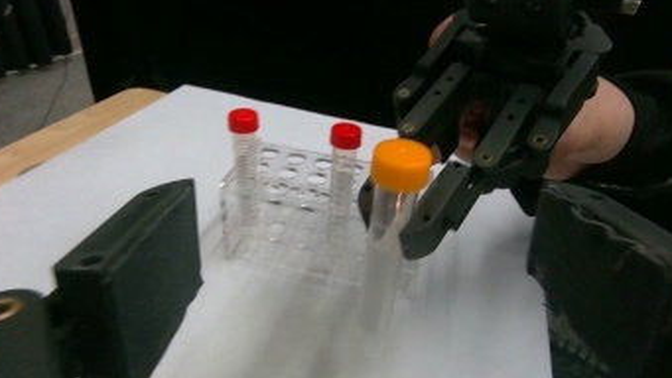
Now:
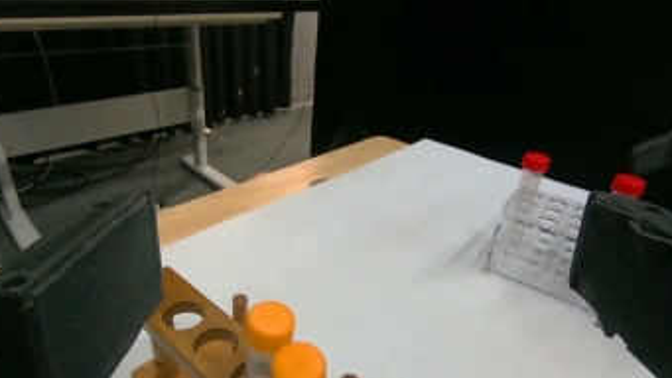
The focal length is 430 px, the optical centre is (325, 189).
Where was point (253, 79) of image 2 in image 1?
[7, 22]
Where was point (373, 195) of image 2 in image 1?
[99, 179]
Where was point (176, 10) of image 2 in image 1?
out of view
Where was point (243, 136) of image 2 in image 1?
[13, 98]
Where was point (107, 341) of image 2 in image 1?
on the gripper
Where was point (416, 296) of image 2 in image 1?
hidden
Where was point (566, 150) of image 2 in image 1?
[356, 70]
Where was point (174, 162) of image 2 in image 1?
out of view
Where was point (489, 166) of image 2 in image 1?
[256, 109]
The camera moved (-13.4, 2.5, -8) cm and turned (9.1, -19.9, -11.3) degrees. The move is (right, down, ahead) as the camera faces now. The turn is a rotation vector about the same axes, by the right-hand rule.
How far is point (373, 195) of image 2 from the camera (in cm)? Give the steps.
In image 1: (99, 179)
Lens distortion: small
Without the rotation = (99, 179) rotated by (-9.1, 19.9, 11.3) degrees = (264, 219)
Parallax in x = 264 − 373 = -109 px
Pixels from centre = 264 − 325 = -61 px
Depth = (focal length × move right − pixels from centre × move ahead) ÷ parallax = (430 × (-13.4) − (-61) × (-8)) ÷ (-109) = (-5762 − 488) ÷ (-109) = -6250 ÷ (-109) = 57.3 cm
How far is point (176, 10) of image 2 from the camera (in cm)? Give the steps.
In image 1: out of view, so can't triangulate
Depth ≈ 110.2 cm
